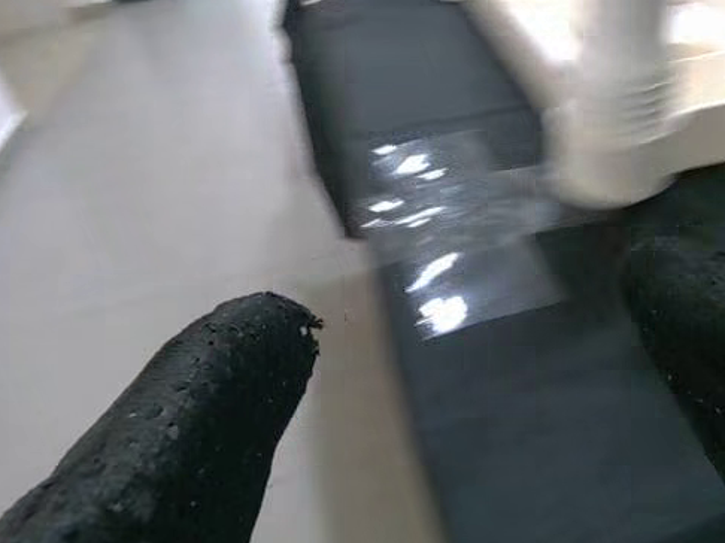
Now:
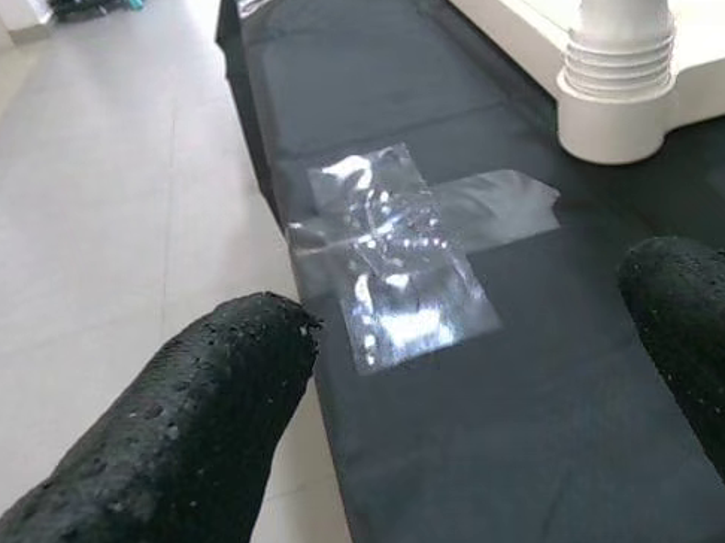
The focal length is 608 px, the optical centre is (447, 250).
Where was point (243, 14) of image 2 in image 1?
[307, 2]
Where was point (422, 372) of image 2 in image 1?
[478, 339]
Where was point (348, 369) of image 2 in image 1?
[413, 331]
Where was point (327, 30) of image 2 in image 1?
[390, 21]
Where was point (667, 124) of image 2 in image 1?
moved
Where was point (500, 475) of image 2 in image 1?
[547, 432]
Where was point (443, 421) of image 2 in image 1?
[496, 383]
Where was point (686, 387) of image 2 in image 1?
on the gripper
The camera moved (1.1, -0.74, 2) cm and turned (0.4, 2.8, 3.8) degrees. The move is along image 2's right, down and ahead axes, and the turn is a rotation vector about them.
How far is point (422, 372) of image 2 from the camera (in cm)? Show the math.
Same point in image 1: (478, 339)
Lens distortion: small
Corrected for the turn = (478, 339) rotated by (-0.4, -2.8, -3.8) degrees = (454, 342)
Parallax in x = 454 - 422 = 32 px
Pixels from centre = 454 - 447 = 7 px
Depth = (focal length * move right - pixels from centre * move ahead) / parallax = (608 * 1.1 - 7 * 2) / 32 = (668.8 - 14) / 32 = 654.8 / 32 = 20.5 cm
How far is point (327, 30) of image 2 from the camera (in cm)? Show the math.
Same point in image 1: (390, 21)
Lens distortion: small
Corrected for the turn = (390, 21) rotated by (-0.4, -2.8, -3.8) degrees = (345, 30)
Parallax in x = 345 - 327 = 18 px
Pixels from centre = 345 - 447 = -102 px
Depth = (focal length * move right - pixels from centre * move ahead) / parallax = (608 * 1.1 - (-102) * 2) / 18 = (668.8 - (-204)) / 18 = 872.8 / 18 = 48.5 cm
